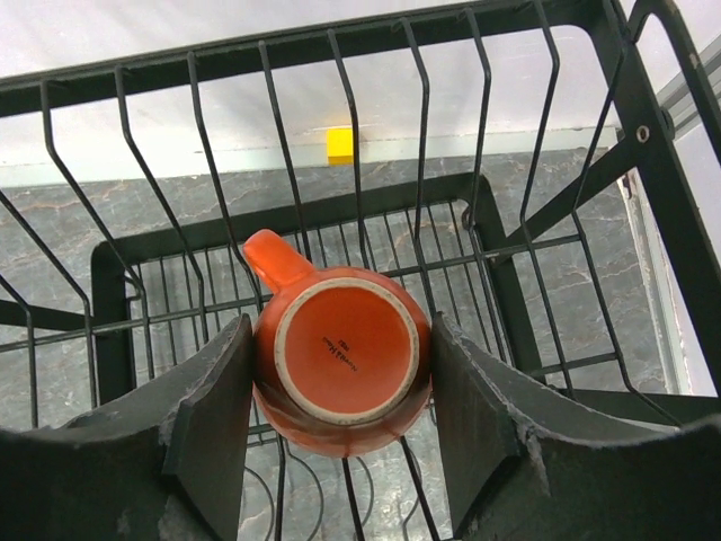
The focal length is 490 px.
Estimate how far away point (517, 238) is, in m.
0.297
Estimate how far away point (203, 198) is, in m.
0.412
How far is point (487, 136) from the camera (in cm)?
42.4
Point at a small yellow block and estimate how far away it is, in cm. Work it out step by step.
Position in the image: (338, 134)
Edge pixels: (340, 127), (340, 163)
Size in pixels = 163 - 127 = 36 px
Actual size ≈ 3.0 cm
Depth = focal length * actual size / size in pixels = 490 * 3.0 / 36 = 40.8 cm
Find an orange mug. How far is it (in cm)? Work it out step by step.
Position in the image: (341, 331)
Edge pixels: (335, 267), (349, 455)
Size in pixels = sqrt((349 - 335)^2 + (455 - 267)^2) = 189 px
Actual size ≈ 5.1 cm
Depth = focal length * actual size / size in pixels = 490 * 5.1 / 189 = 13.2 cm
